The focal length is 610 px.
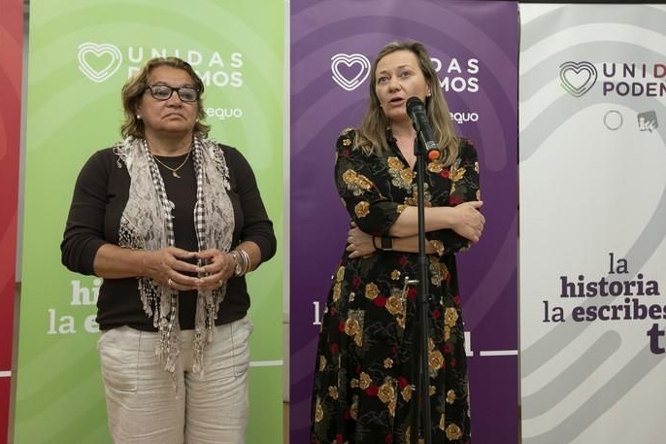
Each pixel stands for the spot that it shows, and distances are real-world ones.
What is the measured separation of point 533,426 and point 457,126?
4.80 feet

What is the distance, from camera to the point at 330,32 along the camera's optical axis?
9.01ft

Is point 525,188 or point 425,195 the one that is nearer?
point 425,195

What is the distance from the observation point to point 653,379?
2.95m

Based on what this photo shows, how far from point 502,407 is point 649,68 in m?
1.77

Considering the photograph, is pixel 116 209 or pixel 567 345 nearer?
pixel 116 209

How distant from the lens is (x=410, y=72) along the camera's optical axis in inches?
83.1

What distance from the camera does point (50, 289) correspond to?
2510 mm

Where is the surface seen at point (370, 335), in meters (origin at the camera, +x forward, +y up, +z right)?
(1.97, -0.37, 0.12)

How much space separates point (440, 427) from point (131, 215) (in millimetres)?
1182

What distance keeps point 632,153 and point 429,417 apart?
1.99 m

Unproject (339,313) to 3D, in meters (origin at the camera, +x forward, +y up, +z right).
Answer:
(2.03, -0.31, 0.02)

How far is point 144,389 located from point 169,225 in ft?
1.62

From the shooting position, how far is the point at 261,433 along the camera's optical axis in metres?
2.66

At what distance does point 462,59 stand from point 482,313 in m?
1.19

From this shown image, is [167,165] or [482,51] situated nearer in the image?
[167,165]

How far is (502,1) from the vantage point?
2.88m

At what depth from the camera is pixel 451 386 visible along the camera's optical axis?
1988mm

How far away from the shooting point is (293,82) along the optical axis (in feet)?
8.91

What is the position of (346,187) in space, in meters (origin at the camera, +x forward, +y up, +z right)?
(2.01, 0.12, 0.04)

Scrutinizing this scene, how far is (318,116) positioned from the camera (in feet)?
8.98
